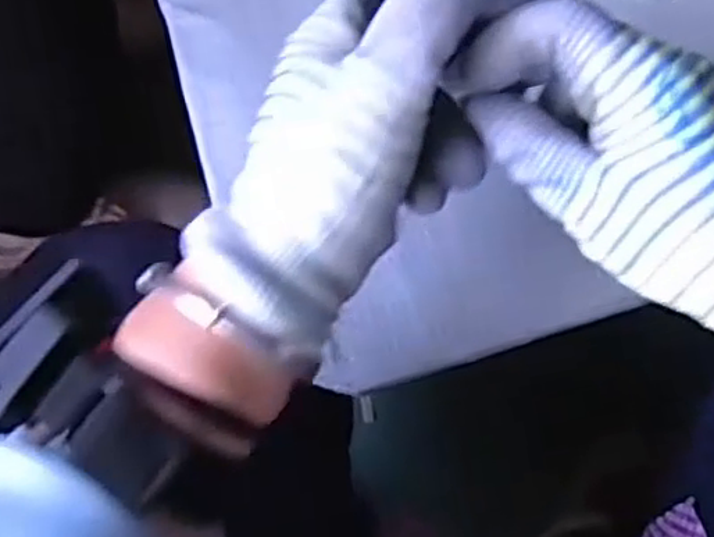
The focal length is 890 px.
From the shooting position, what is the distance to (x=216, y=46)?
0.45 meters

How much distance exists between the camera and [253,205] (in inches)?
11.16

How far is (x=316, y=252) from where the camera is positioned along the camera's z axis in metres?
0.28

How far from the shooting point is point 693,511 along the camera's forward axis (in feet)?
1.54

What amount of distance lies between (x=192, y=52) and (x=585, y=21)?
0.777 feet

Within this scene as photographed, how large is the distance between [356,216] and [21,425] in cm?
11.6

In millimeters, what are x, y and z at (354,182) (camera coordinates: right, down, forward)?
(0, -27, 271)

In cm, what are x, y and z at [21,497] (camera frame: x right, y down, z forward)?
(-9.0, 6.0, 26.5)

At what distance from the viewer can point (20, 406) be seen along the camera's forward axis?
0.28 meters

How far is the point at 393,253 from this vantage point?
0.41 metres

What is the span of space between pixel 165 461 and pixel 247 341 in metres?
0.04

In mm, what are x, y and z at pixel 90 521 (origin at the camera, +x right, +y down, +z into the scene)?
(-71, 67, 263)

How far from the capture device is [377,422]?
0.81m

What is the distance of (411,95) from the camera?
0.27 meters

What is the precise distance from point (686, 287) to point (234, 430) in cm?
15.3

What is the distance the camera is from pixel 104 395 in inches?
10.84
